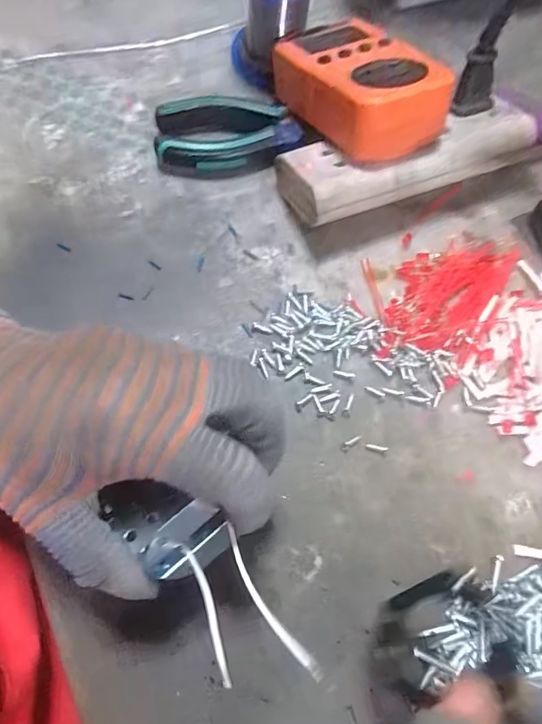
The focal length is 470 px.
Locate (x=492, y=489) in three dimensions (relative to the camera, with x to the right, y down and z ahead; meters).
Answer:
(0.129, 0.079, 0.274)

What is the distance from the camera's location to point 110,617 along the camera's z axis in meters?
0.224

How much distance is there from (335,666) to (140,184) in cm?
33.0

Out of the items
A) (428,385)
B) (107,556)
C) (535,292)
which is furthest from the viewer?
(535,292)

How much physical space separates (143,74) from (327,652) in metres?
0.417

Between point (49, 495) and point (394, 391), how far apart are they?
0.208 meters

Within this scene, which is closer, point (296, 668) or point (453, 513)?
point (296, 668)

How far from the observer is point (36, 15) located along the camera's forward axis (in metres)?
0.403

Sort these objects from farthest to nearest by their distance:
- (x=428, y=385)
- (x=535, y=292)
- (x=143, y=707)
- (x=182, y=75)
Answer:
1. (x=182, y=75)
2. (x=535, y=292)
3. (x=428, y=385)
4. (x=143, y=707)

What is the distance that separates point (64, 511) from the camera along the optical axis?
0.525ft

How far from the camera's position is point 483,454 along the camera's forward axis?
0.928 feet

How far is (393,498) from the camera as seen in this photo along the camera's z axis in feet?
0.875

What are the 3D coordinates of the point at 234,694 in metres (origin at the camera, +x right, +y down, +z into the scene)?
(-0.019, 0.174, 0.214)

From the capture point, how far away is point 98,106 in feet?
1.215

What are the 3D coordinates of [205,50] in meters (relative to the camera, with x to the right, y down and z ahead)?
(-0.053, -0.227, 0.399)

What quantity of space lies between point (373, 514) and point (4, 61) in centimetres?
42.1

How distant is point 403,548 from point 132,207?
11.08 inches

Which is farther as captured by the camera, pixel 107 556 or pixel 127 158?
pixel 127 158

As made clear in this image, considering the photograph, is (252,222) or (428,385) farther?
(252,222)

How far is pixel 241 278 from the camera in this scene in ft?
1.056

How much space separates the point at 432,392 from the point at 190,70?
0.299m

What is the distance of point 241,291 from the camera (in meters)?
0.317

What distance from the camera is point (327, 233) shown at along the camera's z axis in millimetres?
344
